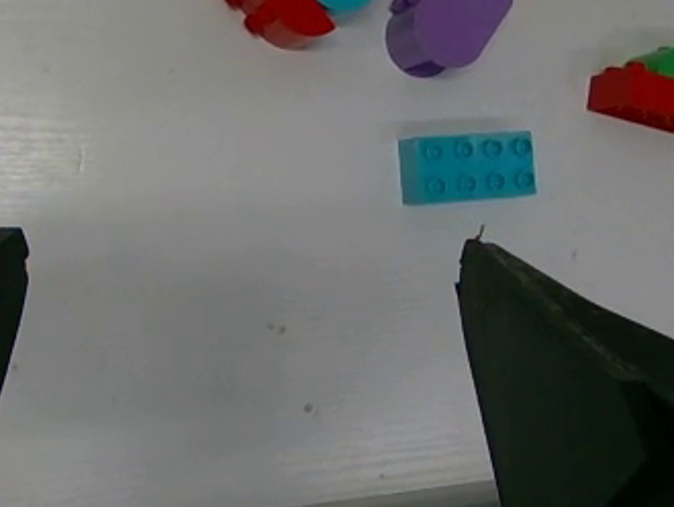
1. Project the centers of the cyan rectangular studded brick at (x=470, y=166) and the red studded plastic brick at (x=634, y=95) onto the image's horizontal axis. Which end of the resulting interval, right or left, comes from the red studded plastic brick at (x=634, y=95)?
right
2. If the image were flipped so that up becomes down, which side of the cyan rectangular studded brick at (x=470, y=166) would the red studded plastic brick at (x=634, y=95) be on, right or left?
right
